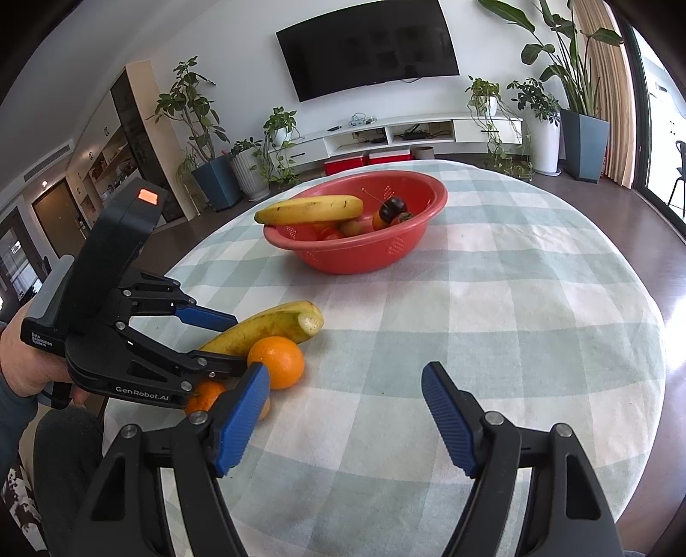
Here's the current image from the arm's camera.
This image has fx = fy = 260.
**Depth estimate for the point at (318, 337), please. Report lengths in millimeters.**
Approximately 206 mm.

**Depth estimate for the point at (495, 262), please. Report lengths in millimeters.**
Approximately 214 mm.

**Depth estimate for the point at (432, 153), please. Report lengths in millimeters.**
Approximately 1734 mm.

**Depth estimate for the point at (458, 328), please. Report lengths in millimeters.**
Approximately 175 mm.

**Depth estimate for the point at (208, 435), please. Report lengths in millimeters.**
Approximately 67 mm.

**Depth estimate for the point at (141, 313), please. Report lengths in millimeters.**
Approximately 160 mm.

